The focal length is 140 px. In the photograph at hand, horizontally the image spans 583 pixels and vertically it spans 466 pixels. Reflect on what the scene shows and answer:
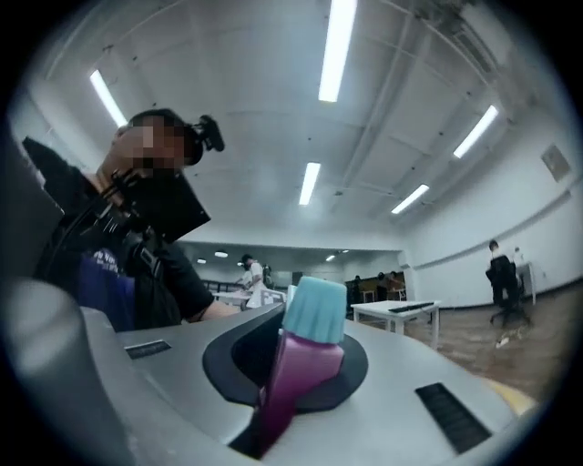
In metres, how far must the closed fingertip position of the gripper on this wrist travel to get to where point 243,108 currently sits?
3.549

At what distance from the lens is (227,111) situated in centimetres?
223.9

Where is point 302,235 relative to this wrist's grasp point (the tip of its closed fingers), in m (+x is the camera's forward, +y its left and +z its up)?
(4.863, -0.489, -0.030)

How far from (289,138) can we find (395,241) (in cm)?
576.9

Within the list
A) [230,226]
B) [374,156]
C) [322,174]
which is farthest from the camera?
[230,226]

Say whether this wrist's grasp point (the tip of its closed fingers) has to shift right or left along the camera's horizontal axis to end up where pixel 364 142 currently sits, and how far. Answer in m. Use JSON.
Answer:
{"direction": "right", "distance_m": 1.817}

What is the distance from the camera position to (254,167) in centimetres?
370.0

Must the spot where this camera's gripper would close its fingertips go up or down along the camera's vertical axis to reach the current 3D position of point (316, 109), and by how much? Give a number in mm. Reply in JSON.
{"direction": "up", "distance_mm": 2603}

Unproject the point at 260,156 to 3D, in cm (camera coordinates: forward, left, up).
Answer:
(335.1, 76.2, 205.4)

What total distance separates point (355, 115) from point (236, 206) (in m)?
4.656

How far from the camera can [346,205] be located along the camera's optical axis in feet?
16.044

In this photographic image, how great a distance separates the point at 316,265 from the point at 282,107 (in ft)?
17.841

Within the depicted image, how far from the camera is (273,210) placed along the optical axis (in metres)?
5.203

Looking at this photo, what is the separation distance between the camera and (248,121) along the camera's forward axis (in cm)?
250.3

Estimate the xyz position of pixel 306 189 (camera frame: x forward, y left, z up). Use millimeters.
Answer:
(3412, -432, 1108)

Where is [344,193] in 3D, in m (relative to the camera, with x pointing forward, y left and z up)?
(4.345, -1.853, 1.333)

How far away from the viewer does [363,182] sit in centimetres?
385.1

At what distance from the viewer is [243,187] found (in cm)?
433.2

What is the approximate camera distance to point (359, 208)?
5047 mm

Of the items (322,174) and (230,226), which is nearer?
(322,174)

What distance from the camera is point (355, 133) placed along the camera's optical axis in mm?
2626

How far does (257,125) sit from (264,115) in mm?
296

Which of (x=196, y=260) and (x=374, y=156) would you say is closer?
(x=374, y=156)

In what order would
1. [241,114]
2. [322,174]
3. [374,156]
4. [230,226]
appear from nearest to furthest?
[241,114], [374,156], [322,174], [230,226]

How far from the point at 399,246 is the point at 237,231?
6.736m

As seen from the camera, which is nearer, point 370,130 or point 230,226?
point 370,130

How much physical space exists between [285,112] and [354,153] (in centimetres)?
191.9
